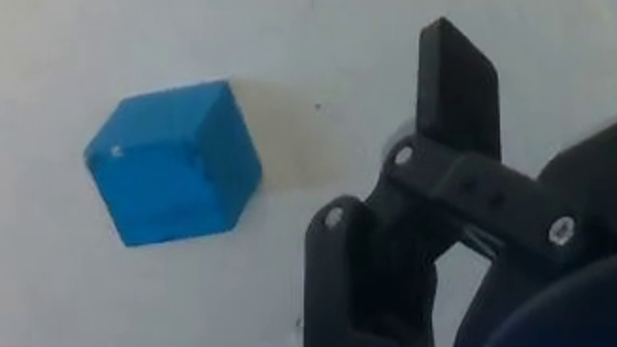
Query: To grasp the blue block, what opening width is needed? (in inches)
Result: 2.7 in.
Query: How much distance separates the camera from the blue block? (in inches)
Result: 18.5 in.
